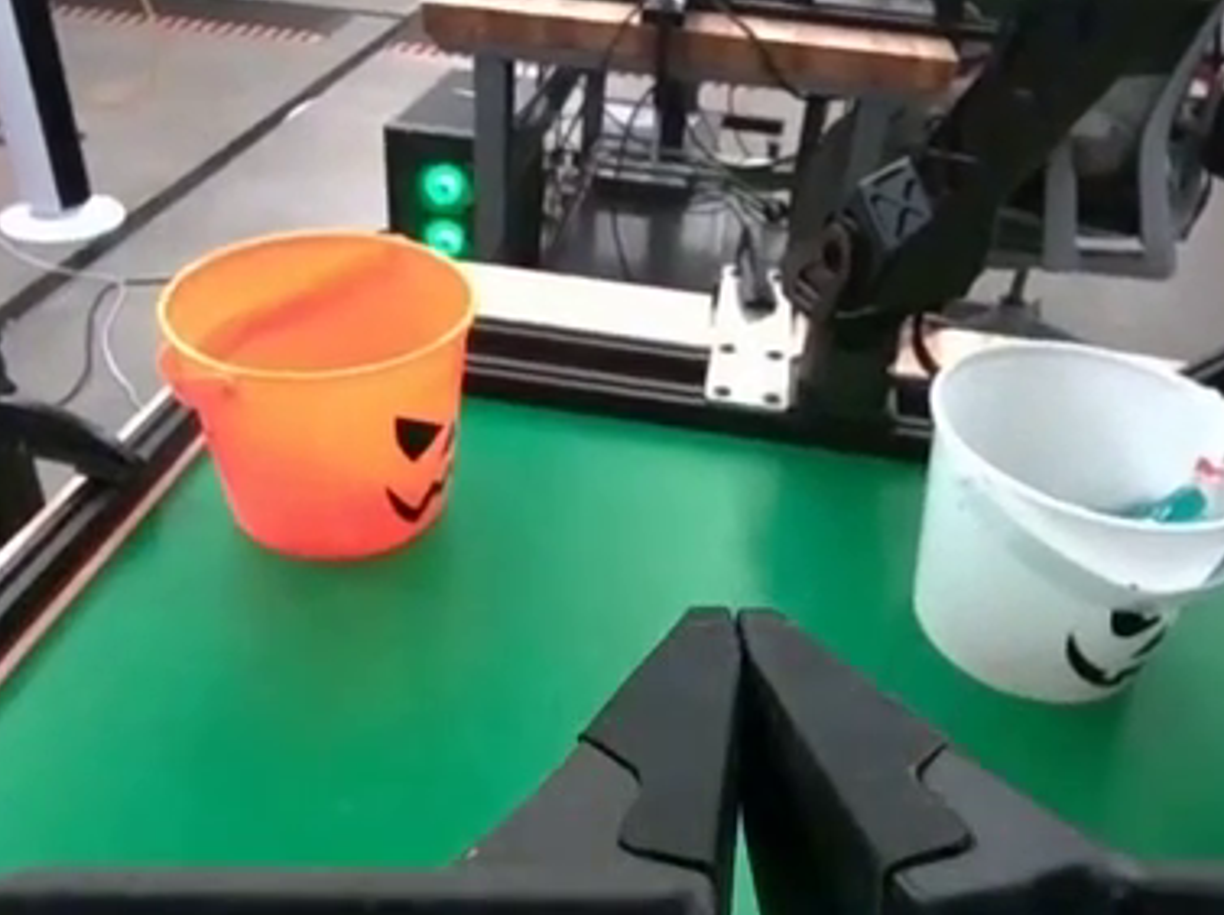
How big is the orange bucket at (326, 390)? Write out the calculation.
Actual size ≈ 16.9 cm
Opposite edges: (314, 231), (314, 559)
Size in the image = 559 − 231 = 328 px
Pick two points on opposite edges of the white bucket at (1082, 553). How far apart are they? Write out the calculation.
Actual size ≈ 16.7 cm
Opposite edges: (1082, 702), (1116, 351)
Size in the image = √((1116 − 1082)² + (702 − 351)²) = 353 px
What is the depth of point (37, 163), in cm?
270.4
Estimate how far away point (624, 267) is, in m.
2.47
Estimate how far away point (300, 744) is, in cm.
42.4
